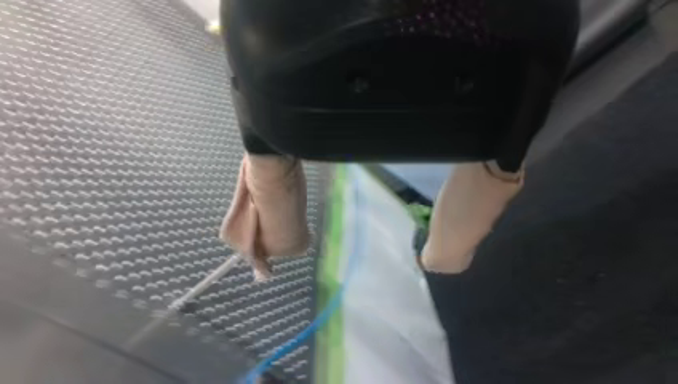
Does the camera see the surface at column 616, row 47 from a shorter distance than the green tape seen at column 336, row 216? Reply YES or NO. NO
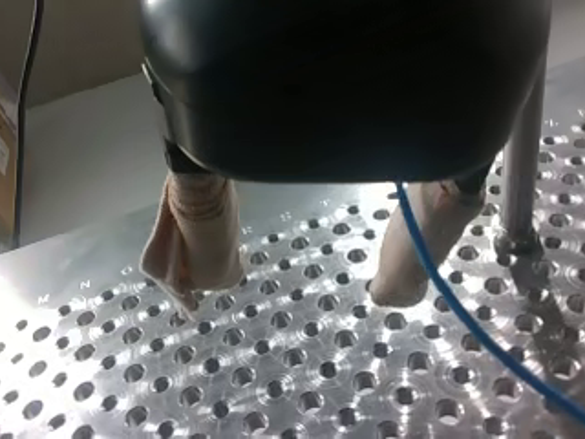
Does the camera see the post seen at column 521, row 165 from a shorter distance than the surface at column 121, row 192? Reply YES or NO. YES
